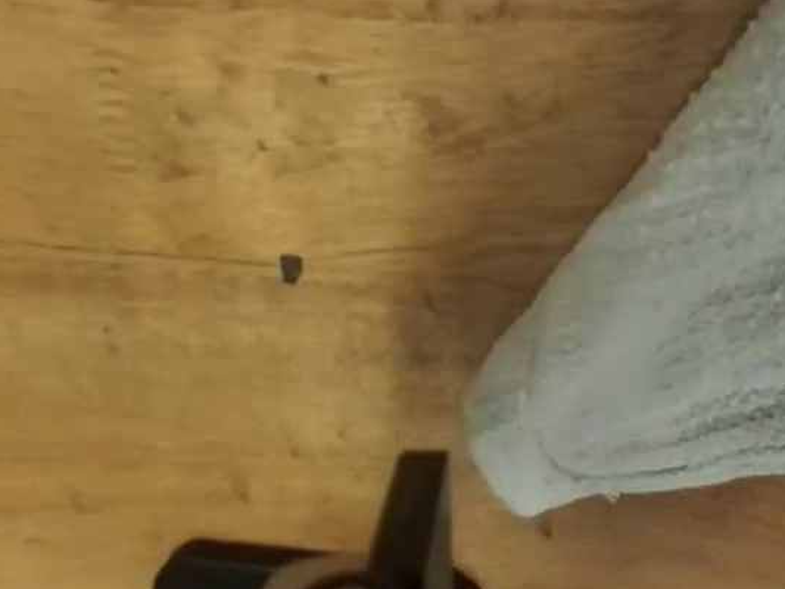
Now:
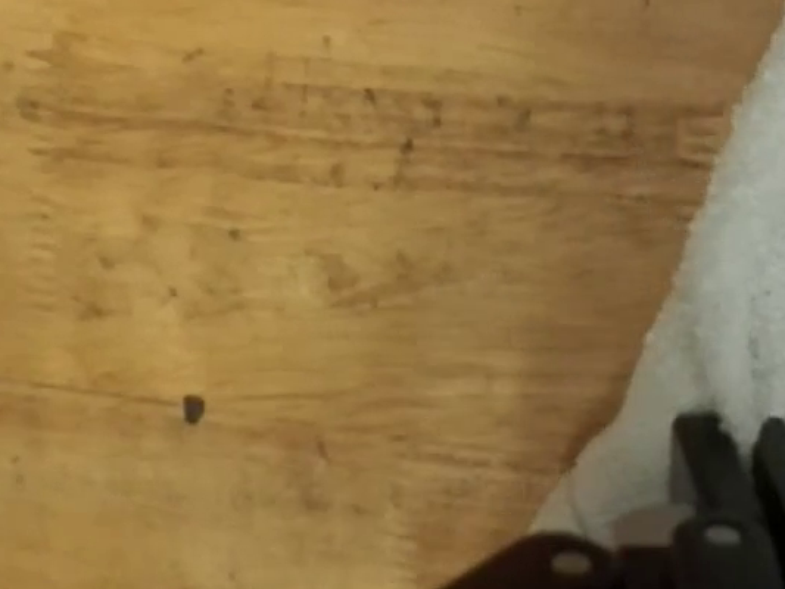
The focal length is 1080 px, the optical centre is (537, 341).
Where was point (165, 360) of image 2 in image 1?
[258, 218]
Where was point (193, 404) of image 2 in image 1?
[290, 263]
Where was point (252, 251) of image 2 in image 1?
[344, 96]
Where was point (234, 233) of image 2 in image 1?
[323, 78]
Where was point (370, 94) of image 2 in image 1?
out of view
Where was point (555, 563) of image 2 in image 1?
on the gripper
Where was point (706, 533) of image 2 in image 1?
on the gripper
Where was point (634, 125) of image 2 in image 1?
out of view
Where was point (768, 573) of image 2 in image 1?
on the gripper
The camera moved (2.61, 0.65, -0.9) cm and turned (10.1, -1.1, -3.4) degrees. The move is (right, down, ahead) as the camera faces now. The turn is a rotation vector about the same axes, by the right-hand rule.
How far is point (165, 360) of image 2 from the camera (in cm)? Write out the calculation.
Same point in image 1: (258, 218)
Lens distortion: small
Corrected for the turn = (258, 218) rotated by (-10.1, 1.1, 3.4) degrees = (284, 393)
Shift in x = 284 − 165 = 119 px
Pixels from centre = 284 − 537 = -253 px
Depth = (focal length × move right − pixels from centre × move ahead) / shift = (1080 × 2.61 − (-253) × (-0.9)) / 119 = (2818.8 − 227.7) / 119 = 2591.1 / 119 = 21.8 cm
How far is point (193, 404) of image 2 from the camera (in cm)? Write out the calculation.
Same point in image 1: (290, 263)
Lens distortion: small
Corrected for the turn = (290, 263) rotated by (-10.1, 1.1, 3.4) degrees = (311, 440)
Shift in x = 311 − 193 = 118 px
Pixels from centre = 311 − 537 = -226 px
Depth = (focal length × move right − pixels from centre × move ahead) / shift = (1080 × 2.61 − (-226) × (-0.9)) / 118 = (2818.8 − 203.4) / 118 = 2615.4 / 118 = 22.2 cm
